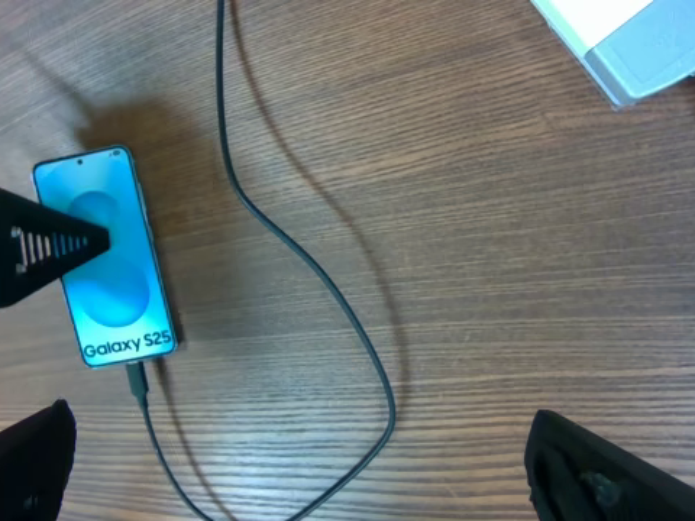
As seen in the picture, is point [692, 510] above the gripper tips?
No
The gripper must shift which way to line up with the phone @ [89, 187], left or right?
Left
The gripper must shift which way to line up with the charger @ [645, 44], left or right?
Right
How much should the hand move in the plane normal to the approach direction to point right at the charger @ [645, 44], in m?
Right: 0.14 metres, up: 0.07 metres
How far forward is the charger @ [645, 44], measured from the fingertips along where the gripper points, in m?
About 0.14 metres
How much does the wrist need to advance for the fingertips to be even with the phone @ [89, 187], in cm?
About 23 centimetres
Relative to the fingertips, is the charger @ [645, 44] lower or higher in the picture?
Higher
